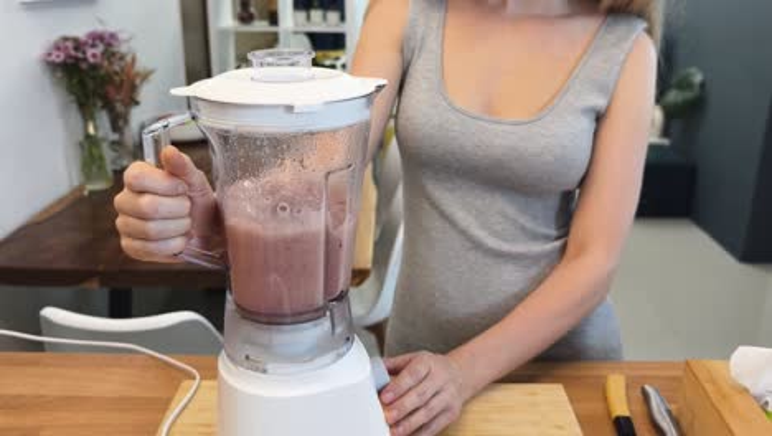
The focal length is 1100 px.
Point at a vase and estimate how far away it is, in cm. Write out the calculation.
Position in the image: (93, 156)
Edge pixels: (86, 109), (98, 189)
Span in pixels = sqrt((98 - 86)**2 + (189 - 109)**2) = 81 px
Physical span ~ 18.6 cm
Depth = focal length * physical span / span in pixels = 1100 * 18.6 / 81 = 252.6 cm
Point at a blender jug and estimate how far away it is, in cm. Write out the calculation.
Position in the image: (279, 179)
Edge pixels: (276, 50), (286, 321)
Span in pixels = sqrt((286 - 276)**2 + (321 - 50)**2) = 271 px
Physical span ~ 26.3 cm
Depth = focal length * physical span / span in pixels = 1100 * 26.3 / 271 = 106.8 cm
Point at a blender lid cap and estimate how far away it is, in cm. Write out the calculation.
Position in the image: (282, 83)
Edge pixels: (172, 90), (385, 81)
Span in pixels = sqrt((385 - 172)**2 + (90 - 81)**2) = 213 px
Physical span ~ 19.5 cm
Depth = focal length * physical span / span in pixels = 1100 * 19.5 / 213 = 100.7 cm
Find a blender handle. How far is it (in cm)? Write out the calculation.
Position in the image: (152, 157)
Edge pixels: (157, 121), (207, 266)
Span in pixels = sqrt((207 - 157)**2 + (266 - 121)**2) = 153 px
Physical span ~ 14.6 cm
Depth = focal length * physical span / span in pixels = 1100 * 14.6 / 153 = 105.0 cm
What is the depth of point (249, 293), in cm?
108.8
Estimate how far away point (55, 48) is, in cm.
239.5
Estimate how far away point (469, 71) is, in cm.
147.3
